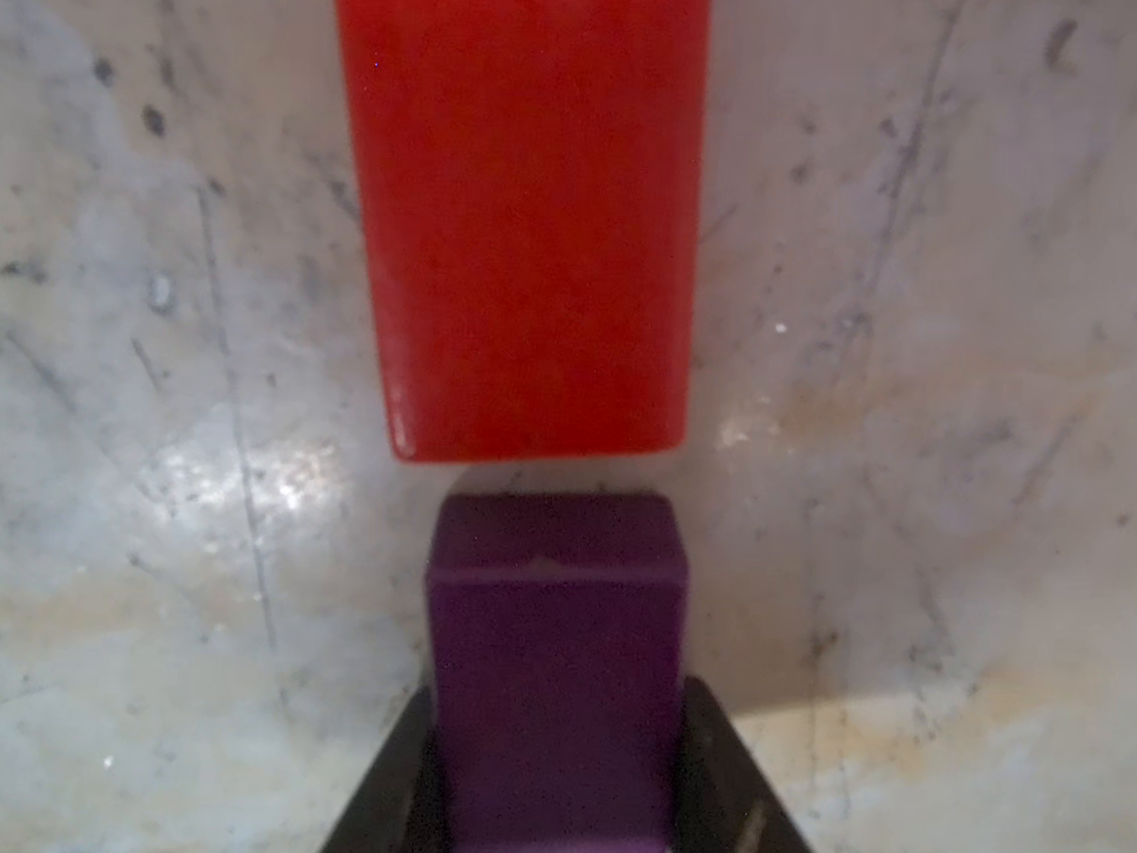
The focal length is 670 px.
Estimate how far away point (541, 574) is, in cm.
7.7
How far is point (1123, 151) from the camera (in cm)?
7.4
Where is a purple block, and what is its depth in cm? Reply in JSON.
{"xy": [555, 576], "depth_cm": 7.7}
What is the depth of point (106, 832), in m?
0.105
